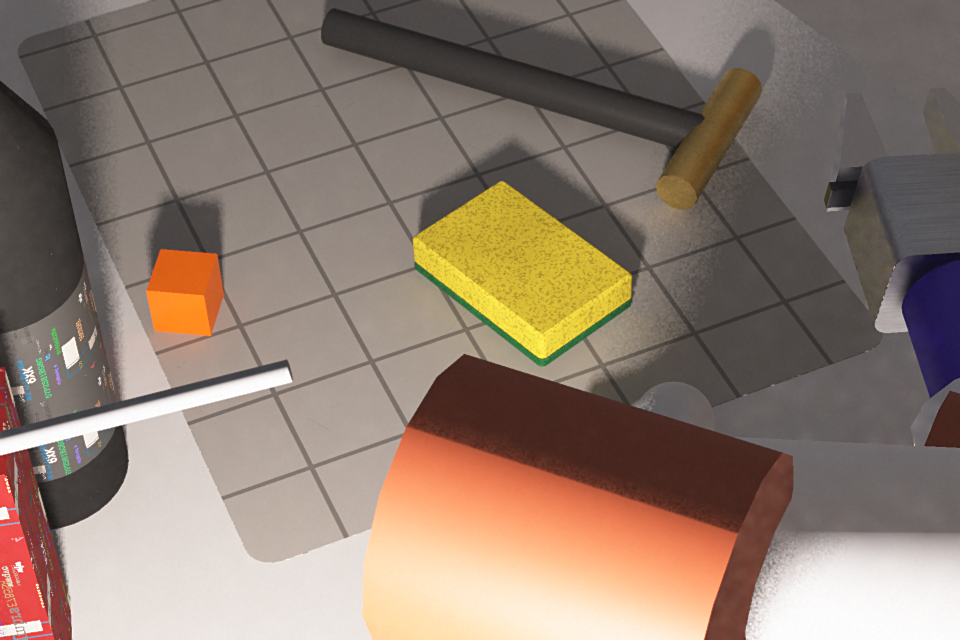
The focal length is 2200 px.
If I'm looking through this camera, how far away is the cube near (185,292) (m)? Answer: 1.26 meters
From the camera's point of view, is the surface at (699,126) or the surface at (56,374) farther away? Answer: the surface at (699,126)
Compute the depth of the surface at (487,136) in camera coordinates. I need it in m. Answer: 1.40 meters
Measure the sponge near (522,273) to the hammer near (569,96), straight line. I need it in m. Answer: 0.16 meters
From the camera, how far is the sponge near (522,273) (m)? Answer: 1.28 meters
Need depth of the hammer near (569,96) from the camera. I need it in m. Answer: 1.39 meters
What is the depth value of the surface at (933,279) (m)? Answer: 0.99 meters
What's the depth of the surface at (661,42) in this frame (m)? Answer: 1.46 meters
